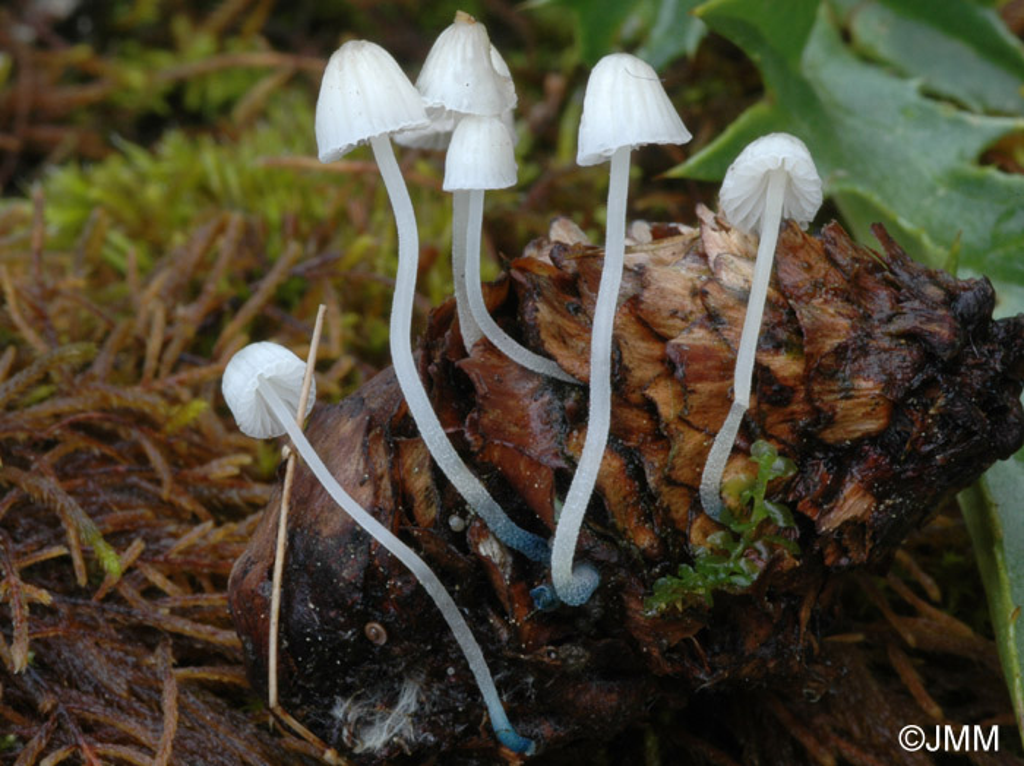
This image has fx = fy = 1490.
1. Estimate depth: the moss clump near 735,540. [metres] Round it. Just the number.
0.13
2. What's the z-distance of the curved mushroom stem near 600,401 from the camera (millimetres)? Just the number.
124
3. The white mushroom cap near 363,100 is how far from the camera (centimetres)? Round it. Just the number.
12
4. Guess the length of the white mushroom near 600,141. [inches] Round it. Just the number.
2
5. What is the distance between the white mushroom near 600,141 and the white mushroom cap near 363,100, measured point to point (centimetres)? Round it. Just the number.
2
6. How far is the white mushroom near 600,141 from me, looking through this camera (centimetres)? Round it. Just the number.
12
